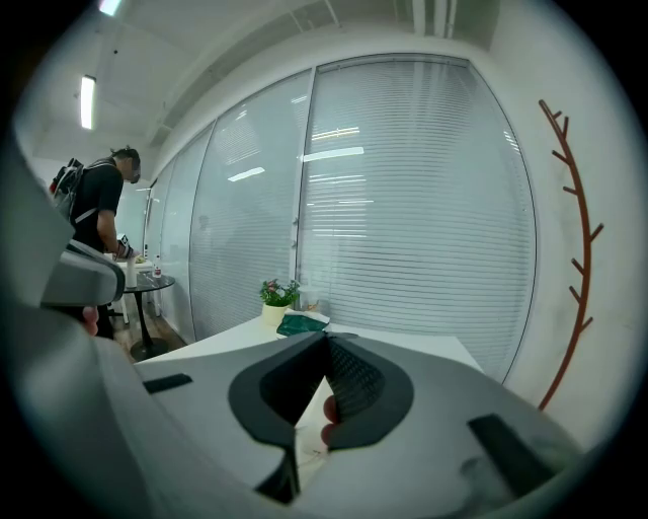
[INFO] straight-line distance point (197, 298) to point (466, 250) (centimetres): 173
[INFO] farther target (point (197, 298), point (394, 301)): point (197, 298)
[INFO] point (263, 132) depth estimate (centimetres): 78
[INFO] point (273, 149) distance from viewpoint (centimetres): 74
